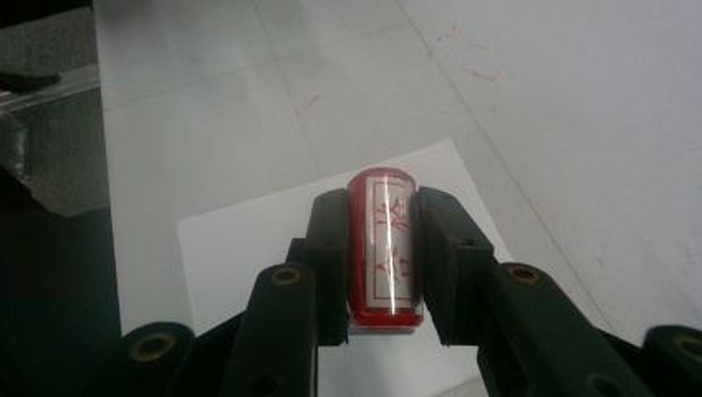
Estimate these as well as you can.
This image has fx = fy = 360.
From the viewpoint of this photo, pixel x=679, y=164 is 7.3 in away.
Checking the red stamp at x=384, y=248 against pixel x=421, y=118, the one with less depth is the red stamp at x=384, y=248.
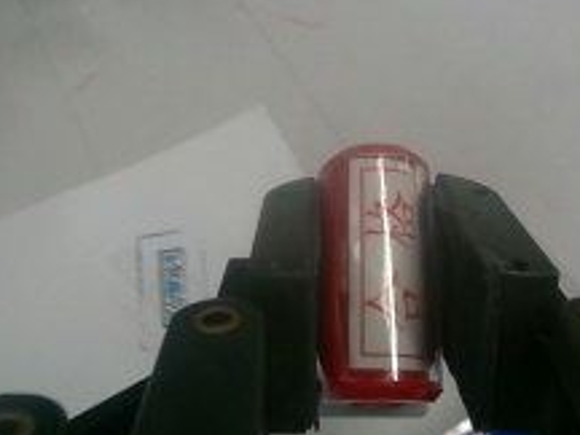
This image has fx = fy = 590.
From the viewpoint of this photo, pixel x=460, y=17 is 10.5 in away.
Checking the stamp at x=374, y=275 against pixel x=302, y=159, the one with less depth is the stamp at x=374, y=275.
